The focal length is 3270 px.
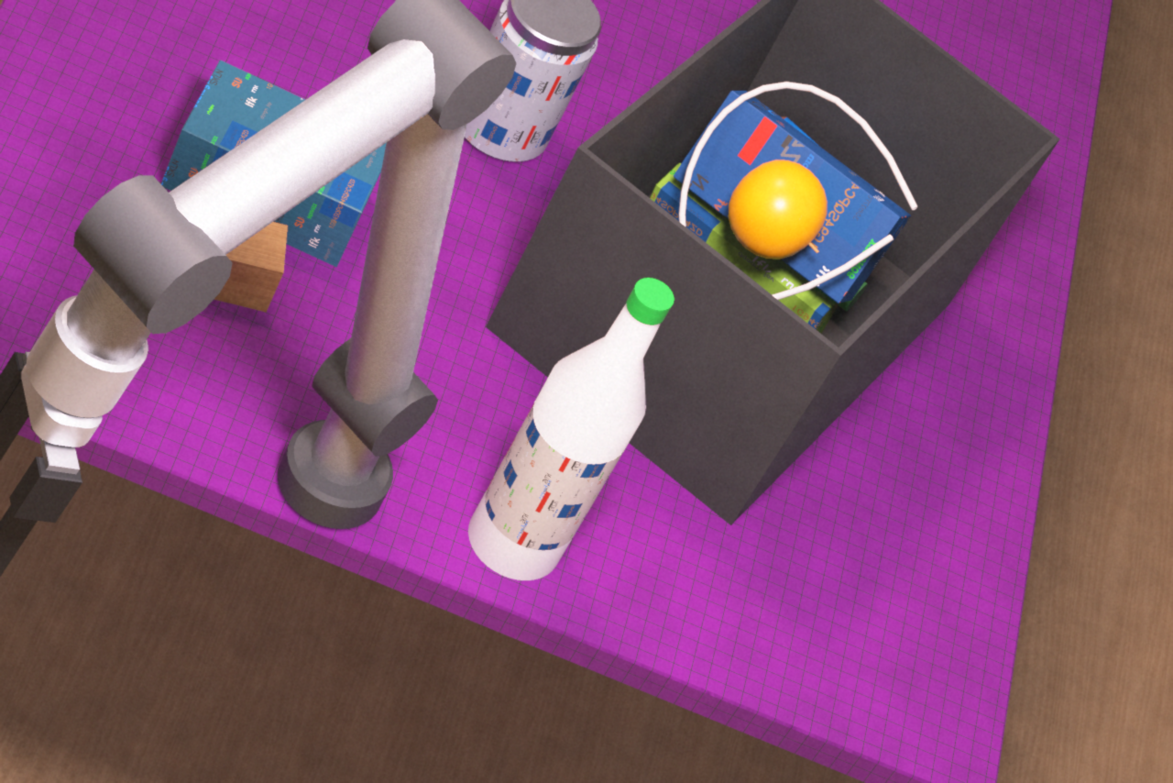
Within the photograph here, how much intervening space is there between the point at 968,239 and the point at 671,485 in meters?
0.32

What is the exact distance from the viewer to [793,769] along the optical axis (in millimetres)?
3625

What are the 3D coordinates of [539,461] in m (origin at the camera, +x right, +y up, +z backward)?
(-0.035, -0.052, -2.432)

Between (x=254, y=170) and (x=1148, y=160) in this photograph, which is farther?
(x=1148, y=160)

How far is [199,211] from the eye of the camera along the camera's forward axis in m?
1.93

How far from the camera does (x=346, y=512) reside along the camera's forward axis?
2473 millimetres

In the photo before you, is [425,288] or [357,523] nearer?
[425,288]

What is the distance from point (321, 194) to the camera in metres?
2.61

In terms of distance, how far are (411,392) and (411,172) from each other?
0.30 m

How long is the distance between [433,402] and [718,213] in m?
0.41

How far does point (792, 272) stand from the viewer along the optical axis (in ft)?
8.92

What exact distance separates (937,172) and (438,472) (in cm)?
55.6

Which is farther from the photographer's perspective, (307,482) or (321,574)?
(321,574)

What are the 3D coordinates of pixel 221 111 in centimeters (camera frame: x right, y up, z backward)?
(-29.4, 22.5, -263.1)

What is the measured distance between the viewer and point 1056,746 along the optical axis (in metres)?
3.79

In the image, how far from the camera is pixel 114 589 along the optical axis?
11.322 ft

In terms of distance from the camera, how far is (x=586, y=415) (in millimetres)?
2387
